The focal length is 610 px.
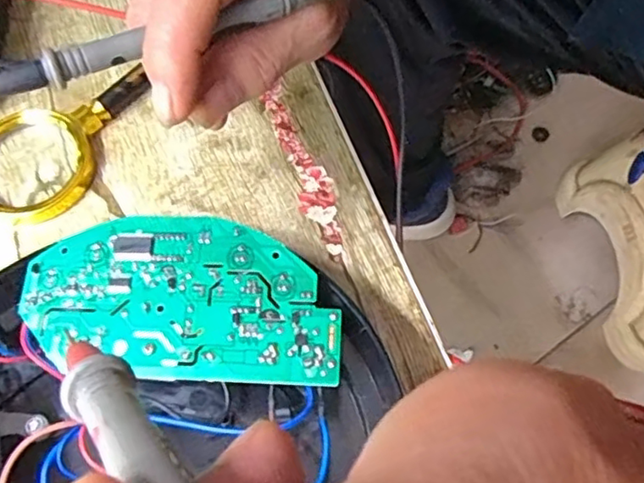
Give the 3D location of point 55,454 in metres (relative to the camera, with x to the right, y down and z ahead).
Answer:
(-0.101, 0.081, 0.228)

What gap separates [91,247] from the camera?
0.923 ft

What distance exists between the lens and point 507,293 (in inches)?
32.41

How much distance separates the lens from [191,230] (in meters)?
0.280

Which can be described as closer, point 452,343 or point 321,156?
point 321,156

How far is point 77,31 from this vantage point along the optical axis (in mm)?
393

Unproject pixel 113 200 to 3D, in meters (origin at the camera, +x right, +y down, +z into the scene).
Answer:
(-0.116, -0.023, 0.338)

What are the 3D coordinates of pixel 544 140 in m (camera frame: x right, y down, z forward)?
(0.332, -0.152, 0.931)

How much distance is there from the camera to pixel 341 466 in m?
0.255

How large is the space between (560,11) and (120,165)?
13.20 inches

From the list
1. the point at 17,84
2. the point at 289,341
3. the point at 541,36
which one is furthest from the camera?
the point at 541,36

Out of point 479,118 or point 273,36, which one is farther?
point 479,118

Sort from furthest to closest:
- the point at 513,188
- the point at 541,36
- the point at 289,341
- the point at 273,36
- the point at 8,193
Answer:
the point at 513,188, the point at 541,36, the point at 8,193, the point at 289,341, the point at 273,36

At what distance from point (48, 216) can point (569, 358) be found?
66.9 centimetres

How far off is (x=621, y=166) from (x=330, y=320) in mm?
620

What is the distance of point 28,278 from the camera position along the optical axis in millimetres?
276

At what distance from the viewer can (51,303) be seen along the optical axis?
10.75 inches

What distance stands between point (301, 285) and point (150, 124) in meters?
0.154

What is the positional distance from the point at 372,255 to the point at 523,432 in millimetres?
263

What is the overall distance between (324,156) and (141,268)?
0.127 metres

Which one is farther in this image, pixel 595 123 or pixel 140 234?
pixel 595 123

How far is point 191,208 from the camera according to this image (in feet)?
1.100

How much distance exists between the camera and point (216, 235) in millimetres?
279
